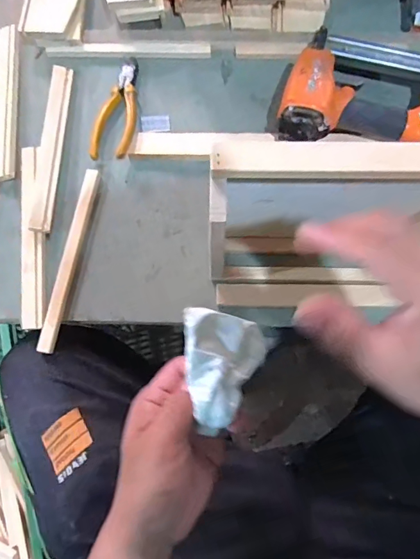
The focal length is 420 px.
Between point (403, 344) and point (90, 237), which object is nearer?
point (403, 344)

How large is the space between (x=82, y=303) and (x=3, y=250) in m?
0.126

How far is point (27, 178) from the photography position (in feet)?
1.682

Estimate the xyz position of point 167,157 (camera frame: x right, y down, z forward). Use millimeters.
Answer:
(-54, -154, 526)

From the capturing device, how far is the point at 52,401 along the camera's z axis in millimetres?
460

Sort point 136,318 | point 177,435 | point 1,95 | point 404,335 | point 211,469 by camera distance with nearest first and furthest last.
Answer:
point 404,335 → point 177,435 → point 211,469 → point 136,318 → point 1,95

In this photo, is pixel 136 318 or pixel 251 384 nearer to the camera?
pixel 136 318

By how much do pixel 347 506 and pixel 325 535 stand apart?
1.58 inches

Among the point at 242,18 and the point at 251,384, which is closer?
the point at 242,18

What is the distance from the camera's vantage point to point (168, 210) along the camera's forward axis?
0.517 m

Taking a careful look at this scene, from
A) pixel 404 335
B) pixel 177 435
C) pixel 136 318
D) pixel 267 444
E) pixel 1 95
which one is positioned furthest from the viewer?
pixel 267 444

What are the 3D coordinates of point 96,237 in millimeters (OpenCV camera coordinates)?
(-139, -52, 508)

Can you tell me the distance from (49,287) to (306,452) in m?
0.355

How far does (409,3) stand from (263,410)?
2.627 ft

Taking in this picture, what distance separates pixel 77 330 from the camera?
53.4 cm

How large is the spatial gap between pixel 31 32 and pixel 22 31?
0.52 inches

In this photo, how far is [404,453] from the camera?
455 mm

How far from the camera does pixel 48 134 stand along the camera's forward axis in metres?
0.528

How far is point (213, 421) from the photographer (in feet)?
0.973

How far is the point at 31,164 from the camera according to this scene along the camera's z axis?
517 millimetres

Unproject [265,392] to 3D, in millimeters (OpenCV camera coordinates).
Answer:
(127, 262, 962)

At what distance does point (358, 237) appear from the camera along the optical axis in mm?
237

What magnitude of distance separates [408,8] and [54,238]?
0.577 metres
